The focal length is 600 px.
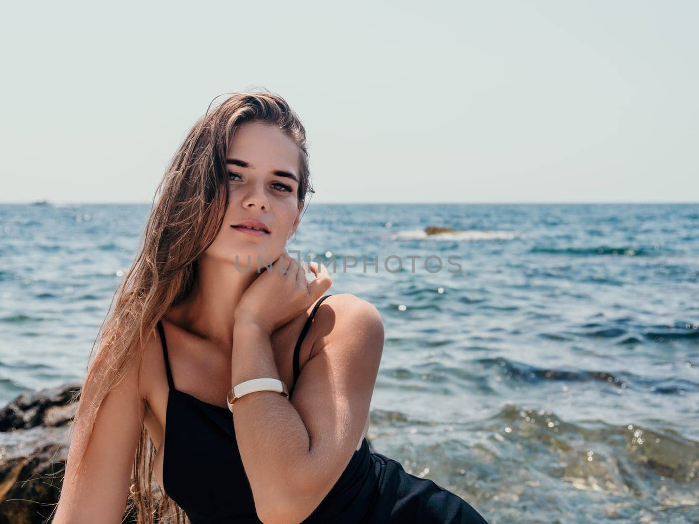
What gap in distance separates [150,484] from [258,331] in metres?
1.03

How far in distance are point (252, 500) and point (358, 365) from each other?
65cm

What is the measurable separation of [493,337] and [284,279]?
853 cm

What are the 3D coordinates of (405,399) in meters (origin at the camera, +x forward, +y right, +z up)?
(7.36, 0.69, -1.69)

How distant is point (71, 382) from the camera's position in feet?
17.7

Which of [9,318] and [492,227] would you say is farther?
[492,227]

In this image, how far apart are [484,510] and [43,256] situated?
2461cm

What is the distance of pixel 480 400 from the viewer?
7379 mm

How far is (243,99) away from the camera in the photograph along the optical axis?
8.25ft

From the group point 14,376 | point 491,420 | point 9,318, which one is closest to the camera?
point 491,420

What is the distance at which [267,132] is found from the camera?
253 centimetres

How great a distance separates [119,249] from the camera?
96.8ft

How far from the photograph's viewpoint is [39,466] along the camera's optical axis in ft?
12.8

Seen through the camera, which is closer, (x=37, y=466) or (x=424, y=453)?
(x=37, y=466)

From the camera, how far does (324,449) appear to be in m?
2.03

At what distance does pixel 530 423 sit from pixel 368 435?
181 centimetres

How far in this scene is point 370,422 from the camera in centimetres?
672

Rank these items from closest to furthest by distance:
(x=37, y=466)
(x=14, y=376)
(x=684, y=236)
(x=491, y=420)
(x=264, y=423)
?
1. (x=264, y=423)
2. (x=37, y=466)
3. (x=491, y=420)
4. (x=14, y=376)
5. (x=684, y=236)

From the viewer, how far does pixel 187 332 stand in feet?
8.55

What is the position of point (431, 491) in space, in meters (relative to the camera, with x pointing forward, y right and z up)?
(2.53, 0.34, -0.97)

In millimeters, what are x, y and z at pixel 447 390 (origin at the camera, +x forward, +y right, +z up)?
(7768, 1265, -1665)

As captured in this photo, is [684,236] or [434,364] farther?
[684,236]

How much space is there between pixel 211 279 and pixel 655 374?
7792 millimetres
